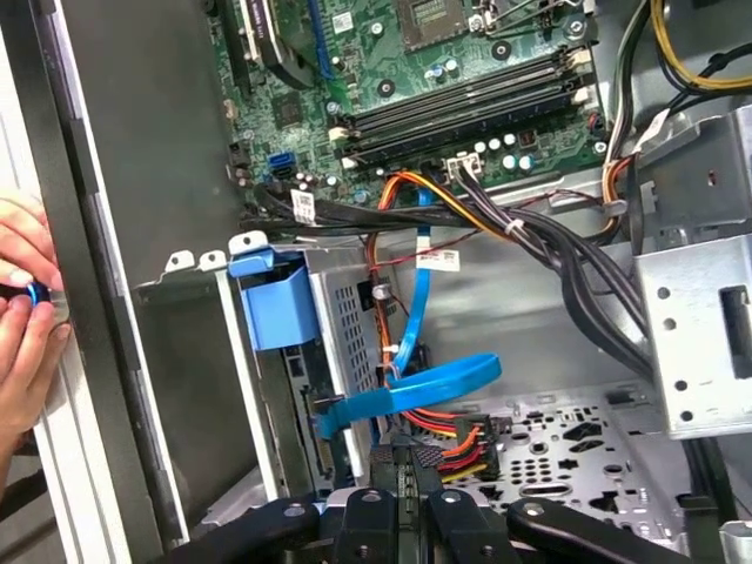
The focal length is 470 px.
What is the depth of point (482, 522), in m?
0.100
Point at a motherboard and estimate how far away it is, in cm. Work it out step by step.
Position in the image: (346, 93)
Endpoints: (225, 102), (599, 102)
Size in the image = 599 − 225 = 374 px
Physical size ≈ 25.0 cm
Distance = focal length × physical size / size in the image = 470 × 25.0 / 374 = 31.4 cm
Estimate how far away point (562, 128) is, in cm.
28.1
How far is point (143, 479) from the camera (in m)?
0.195
